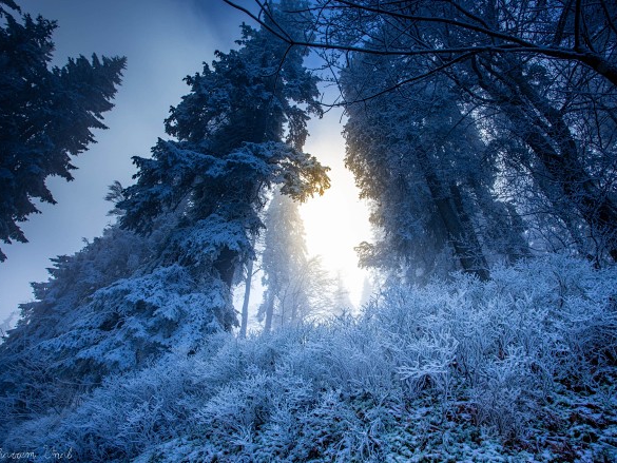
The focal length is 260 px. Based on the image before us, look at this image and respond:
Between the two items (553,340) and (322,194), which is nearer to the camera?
(553,340)

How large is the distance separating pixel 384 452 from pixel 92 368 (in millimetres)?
7404

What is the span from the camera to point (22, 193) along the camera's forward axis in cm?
1210

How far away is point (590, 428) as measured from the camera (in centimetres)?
155

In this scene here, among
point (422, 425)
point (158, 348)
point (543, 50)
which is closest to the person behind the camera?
point (543, 50)

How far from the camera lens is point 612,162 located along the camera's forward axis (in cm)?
313

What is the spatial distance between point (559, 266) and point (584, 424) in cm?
262

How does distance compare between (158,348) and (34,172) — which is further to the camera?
(34,172)

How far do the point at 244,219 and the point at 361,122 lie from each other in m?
6.75

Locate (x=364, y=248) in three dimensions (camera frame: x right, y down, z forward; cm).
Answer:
(283, 84, 1305)

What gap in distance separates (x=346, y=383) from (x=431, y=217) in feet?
32.0

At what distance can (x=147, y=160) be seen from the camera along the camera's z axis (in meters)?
7.83

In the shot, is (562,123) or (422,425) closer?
(422,425)

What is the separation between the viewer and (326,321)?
13.6 ft

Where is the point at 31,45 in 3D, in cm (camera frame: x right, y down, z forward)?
(-1195, -804, 1217)

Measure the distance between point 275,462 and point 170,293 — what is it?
5740mm

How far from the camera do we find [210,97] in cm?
885

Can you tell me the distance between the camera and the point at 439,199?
9.33 metres

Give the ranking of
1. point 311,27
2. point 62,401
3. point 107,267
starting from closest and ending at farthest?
1. point 311,27
2. point 62,401
3. point 107,267

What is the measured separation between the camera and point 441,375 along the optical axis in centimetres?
224

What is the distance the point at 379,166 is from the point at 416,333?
9.73 m

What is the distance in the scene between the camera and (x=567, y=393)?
190 cm

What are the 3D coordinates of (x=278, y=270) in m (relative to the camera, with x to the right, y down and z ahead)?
(-2.58, 3.53, 24.17)
